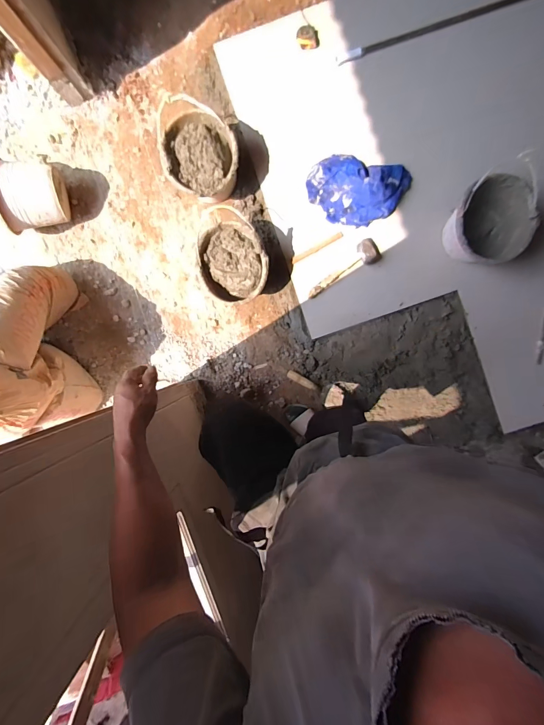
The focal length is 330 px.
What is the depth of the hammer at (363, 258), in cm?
130.6
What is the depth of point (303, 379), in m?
1.328
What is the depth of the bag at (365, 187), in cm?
128.5
